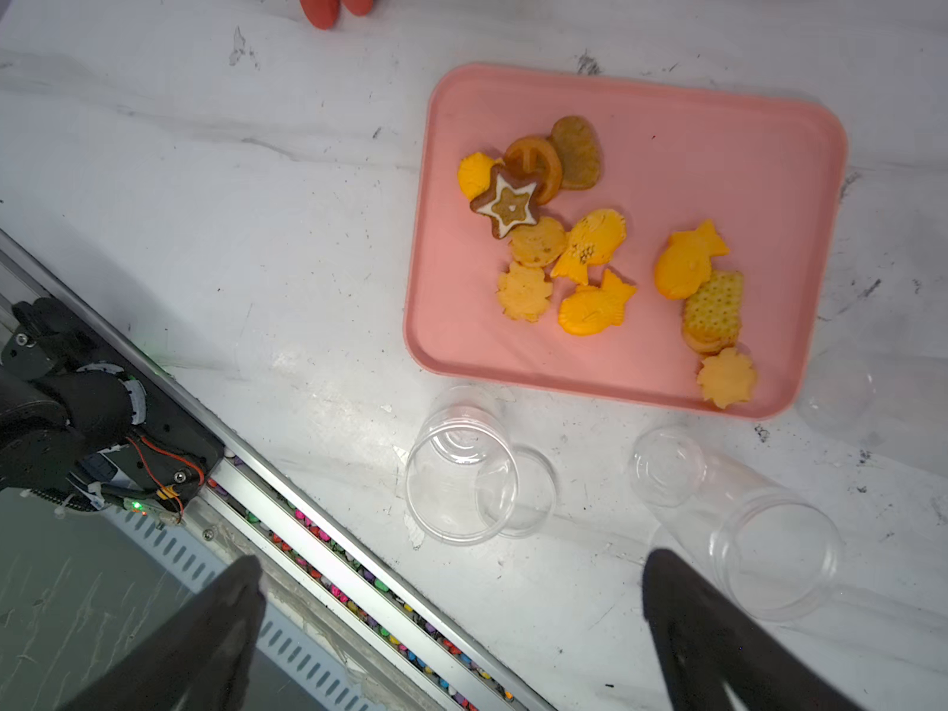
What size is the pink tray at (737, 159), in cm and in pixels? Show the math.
Actual size ≈ 31.0 cm
Edges: (418, 210), (824, 267)
Size in pixels = √((824 - 418)² + (267 - 210)²) = 410 px
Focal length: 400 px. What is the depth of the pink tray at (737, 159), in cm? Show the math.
Depth = focal length × actual size / size in pixels = 400 × 31.0 / 410 = 30.2 cm
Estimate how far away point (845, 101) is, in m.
0.299
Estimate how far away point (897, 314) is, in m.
0.309
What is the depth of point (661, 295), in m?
0.313
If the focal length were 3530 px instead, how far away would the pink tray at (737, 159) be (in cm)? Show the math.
Depth = focal length × actual size / size in pixels = 3530 × 31.0 / 410 = 266.9 cm
